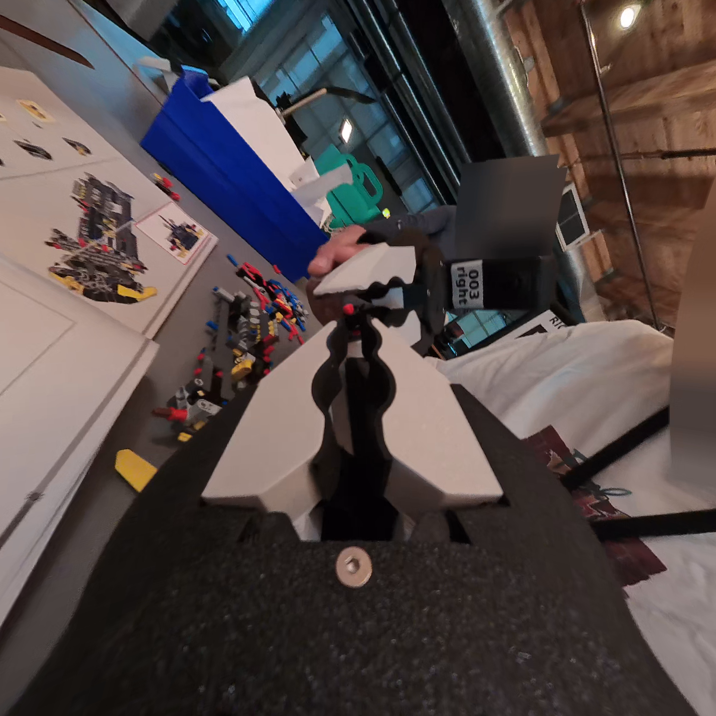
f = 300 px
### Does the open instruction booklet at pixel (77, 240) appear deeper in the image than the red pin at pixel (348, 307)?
yes

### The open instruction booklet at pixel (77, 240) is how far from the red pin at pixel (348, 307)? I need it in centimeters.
approximately 20.0cm

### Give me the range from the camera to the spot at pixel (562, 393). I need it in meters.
approximately 0.351m

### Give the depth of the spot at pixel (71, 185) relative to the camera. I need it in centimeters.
approximately 22.7cm

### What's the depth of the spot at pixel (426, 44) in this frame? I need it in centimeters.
approximately 419.3cm

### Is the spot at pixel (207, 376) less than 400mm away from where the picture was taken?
yes

